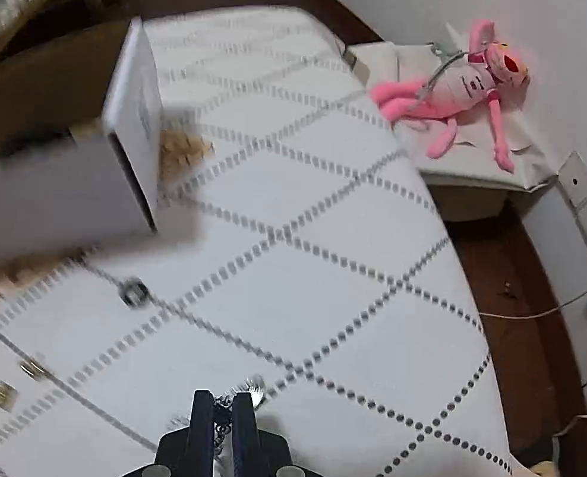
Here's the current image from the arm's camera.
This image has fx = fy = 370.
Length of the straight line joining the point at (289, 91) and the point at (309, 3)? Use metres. 1.534m.
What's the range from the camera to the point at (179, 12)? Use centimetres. 136.6cm.
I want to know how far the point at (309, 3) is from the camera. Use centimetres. 142.8cm.
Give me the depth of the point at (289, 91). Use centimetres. 24.7cm.
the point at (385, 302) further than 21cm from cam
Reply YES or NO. NO.
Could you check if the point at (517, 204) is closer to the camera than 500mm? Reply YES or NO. NO.
